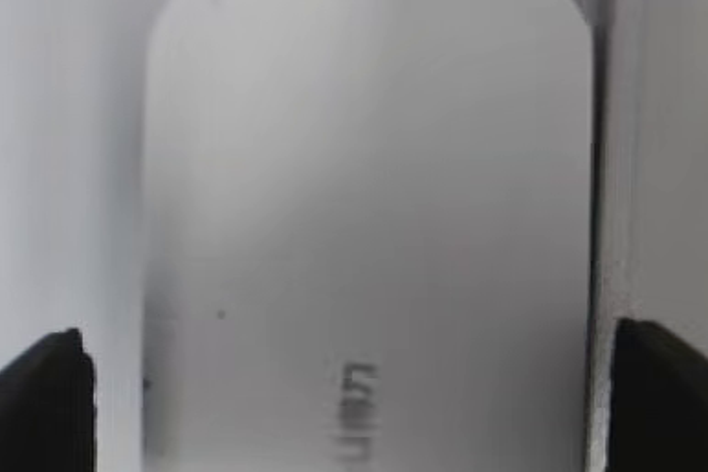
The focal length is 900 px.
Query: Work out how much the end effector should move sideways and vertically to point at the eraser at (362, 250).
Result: 0.2cm to the right, 1.6cm up
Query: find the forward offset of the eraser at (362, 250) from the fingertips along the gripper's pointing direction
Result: approximately 0.8cm
